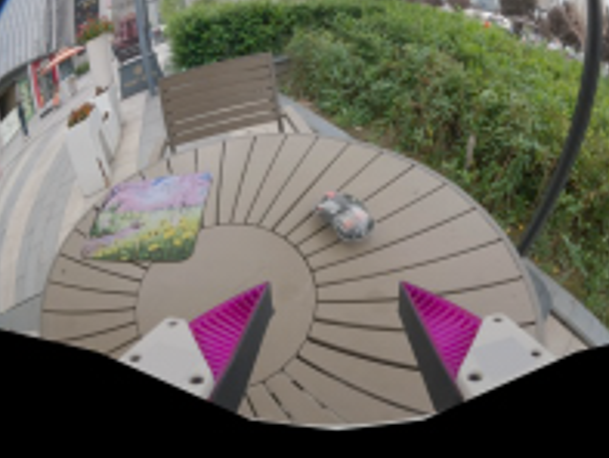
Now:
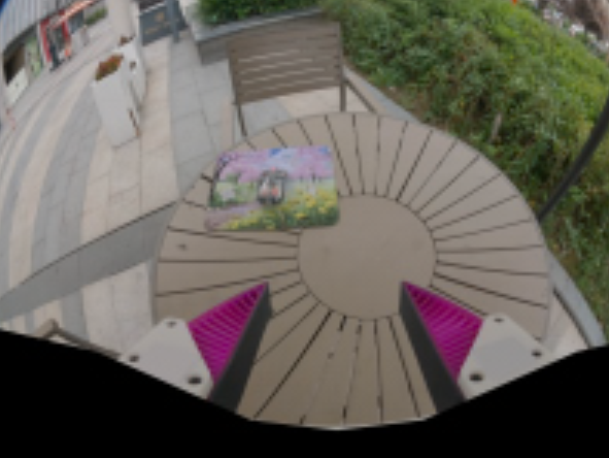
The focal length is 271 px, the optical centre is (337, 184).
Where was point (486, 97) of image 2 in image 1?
[457, 120]
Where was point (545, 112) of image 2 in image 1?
[522, 121]
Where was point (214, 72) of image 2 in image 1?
hidden
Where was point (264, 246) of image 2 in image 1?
[115, 278]
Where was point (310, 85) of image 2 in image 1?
[245, 121]
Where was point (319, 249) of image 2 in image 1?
[162, 288]
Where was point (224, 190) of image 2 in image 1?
[102, 220]
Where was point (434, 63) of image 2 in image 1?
[398, 94]
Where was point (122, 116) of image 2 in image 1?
[91, 165]
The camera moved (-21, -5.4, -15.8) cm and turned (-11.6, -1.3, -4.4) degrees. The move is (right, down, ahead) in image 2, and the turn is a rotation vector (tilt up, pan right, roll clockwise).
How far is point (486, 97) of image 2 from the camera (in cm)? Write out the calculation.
Match in image 1: (457, 120)
Lens distortion: too large to triangulate
Depth by eye ≈ 170.6 cm
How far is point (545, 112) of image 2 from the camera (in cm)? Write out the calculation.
Match in image 1: (522, 121)
Lens distortion: too large to triangulate
Depth by eye ≈ 123.2 cm
